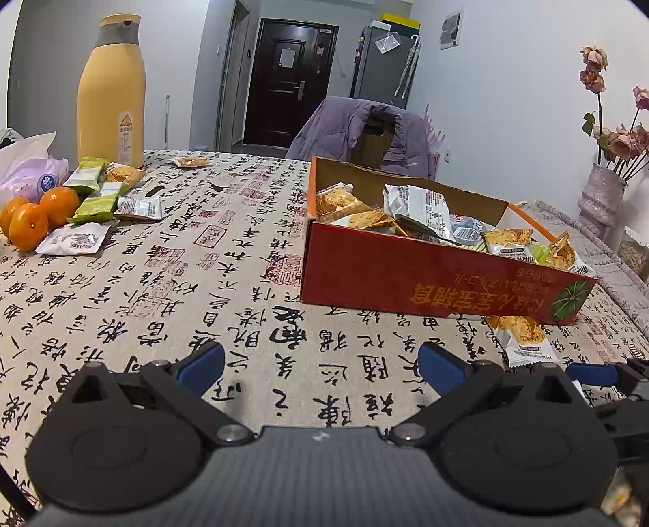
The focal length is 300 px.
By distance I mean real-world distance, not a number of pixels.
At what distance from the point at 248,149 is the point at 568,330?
14.447 feet

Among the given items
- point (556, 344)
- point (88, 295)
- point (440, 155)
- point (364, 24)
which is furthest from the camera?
point (364, 24)

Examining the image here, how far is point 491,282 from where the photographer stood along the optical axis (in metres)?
0.230

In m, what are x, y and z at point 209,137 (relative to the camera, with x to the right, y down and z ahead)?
(-1.235, -1.456, 2.930)

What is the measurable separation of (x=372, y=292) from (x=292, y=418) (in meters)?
0.118

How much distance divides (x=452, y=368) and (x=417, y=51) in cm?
326.8

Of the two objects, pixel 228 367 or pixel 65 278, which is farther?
pixel 65 278

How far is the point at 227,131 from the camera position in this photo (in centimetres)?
353.6

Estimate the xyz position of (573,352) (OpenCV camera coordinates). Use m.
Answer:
(0.266, 0.088, 0.231)

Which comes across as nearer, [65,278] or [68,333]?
[68,333]

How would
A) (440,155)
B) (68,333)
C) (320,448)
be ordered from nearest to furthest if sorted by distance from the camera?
(320,448) → (68,333) → (440,155)

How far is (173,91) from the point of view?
2.089m

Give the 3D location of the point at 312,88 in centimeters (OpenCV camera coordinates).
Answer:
(-15.1, -275.9, 401.7)

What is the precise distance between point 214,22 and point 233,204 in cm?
286.6

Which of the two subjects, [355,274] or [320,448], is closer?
[320,448]

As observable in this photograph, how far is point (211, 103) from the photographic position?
8.869ft

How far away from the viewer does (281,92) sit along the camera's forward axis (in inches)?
157.73

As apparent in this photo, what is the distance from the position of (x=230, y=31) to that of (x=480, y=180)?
10.347 feet

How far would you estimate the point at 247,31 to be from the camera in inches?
121.27

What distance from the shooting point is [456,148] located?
1.690 meters

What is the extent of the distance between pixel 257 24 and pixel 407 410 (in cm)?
500.5

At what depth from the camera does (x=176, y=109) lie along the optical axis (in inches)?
86.07

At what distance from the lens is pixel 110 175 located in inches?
14.65
